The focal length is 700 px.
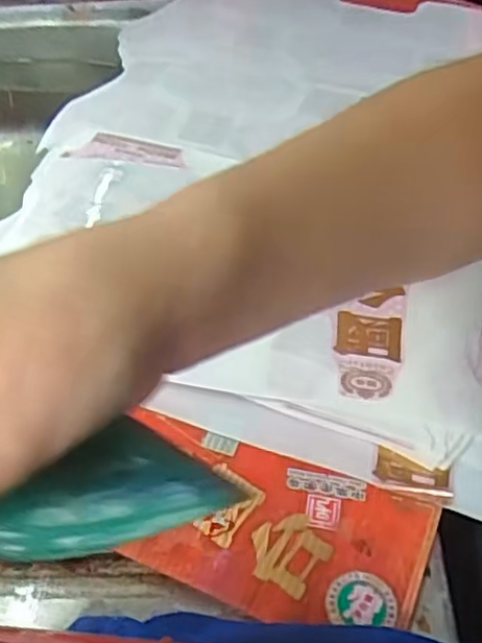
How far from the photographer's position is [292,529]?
297 mm

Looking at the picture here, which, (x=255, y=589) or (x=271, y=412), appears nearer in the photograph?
(x=255, y=589)

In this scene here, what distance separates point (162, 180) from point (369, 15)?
0.24 metres

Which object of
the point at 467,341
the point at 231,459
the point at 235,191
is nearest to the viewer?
the point at 235,191

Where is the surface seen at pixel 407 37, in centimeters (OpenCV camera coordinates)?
(12.0, -20.6, 54.2)

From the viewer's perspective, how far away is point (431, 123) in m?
0.28

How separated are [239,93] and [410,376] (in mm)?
245

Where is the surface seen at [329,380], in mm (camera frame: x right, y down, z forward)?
(41, 30, 341)

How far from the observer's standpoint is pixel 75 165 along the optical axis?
43.9 cm

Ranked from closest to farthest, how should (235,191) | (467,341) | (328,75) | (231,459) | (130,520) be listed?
1. (130,520)
2. (235,191)
3. (231,459)
4. (467,341)
5. (328,75)

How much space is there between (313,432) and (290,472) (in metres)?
0.02

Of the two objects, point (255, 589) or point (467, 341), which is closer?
point (255, 589)

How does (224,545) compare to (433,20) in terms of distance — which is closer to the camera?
(224,545)

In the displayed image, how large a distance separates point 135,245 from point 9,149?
1.404ft

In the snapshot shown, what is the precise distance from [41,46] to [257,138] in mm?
221

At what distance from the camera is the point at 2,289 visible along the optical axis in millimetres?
166

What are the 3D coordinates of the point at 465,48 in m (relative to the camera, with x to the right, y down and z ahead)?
(0.161, -0.196, 0.541)

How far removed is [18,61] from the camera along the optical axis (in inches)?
22.48

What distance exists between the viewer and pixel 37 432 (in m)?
0.16

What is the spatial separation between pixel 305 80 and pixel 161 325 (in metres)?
0.37

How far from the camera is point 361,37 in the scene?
21.26 inches

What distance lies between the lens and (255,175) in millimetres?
222

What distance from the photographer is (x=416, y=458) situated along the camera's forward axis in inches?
12.48
